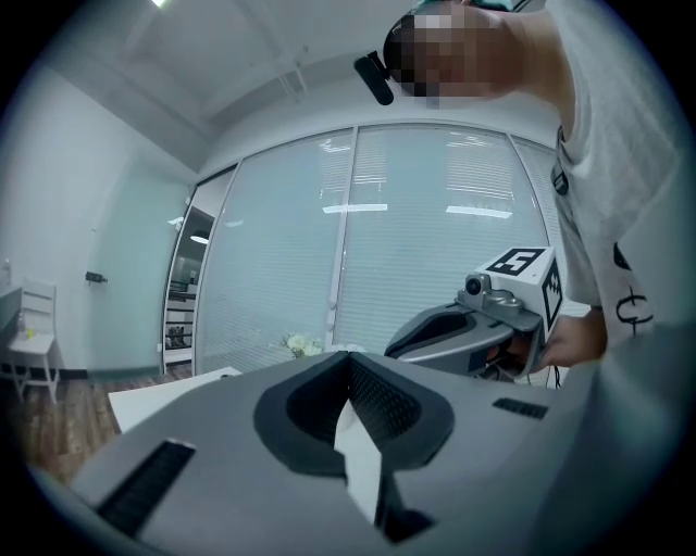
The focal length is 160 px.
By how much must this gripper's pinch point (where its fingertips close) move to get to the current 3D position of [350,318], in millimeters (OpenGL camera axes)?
(1, -125, -554)

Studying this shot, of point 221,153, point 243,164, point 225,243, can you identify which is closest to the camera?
point 225,243

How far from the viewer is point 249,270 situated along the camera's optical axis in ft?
2.803

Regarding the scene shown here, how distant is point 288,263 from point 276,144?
42.32 inches

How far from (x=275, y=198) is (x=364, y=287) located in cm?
78.8

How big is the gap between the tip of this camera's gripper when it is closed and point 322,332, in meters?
0.616

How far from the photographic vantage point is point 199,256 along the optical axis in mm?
1852

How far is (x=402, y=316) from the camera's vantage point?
615 mm

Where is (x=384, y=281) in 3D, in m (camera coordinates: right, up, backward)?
(0.147, -0.025, -0.661)

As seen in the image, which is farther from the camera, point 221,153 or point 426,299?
point 221,153

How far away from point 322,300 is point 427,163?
2.913 feet

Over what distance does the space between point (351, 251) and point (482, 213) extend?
25.26 inches

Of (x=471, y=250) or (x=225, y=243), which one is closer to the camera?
(x=471, y=250)

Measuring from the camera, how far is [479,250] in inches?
23.06

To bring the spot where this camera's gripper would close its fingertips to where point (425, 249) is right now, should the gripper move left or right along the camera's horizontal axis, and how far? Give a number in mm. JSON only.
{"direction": "right", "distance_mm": 315}

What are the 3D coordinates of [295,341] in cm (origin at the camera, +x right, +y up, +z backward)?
(-18.0, -22.3, -51.7)

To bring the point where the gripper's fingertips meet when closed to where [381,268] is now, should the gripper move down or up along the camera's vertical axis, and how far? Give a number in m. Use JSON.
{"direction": "up", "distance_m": 0.083}

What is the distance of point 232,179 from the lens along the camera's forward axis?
112.8 centimetres

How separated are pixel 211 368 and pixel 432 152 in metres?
1.919

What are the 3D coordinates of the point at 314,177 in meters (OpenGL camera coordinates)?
(-0.199, 0.582, -0.872)

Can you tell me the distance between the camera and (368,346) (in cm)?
62.5

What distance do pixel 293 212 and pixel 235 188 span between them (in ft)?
2.436

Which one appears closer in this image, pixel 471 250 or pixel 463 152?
pixel 471 250

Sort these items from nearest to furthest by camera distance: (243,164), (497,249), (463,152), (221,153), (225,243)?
1. (497,249)
2. (463,152)
3. (225,243)
4. (243,164)
5. (221,153)

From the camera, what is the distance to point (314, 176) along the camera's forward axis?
0.874m

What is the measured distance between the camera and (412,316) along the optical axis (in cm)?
60.4

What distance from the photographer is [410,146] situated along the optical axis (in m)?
0.766
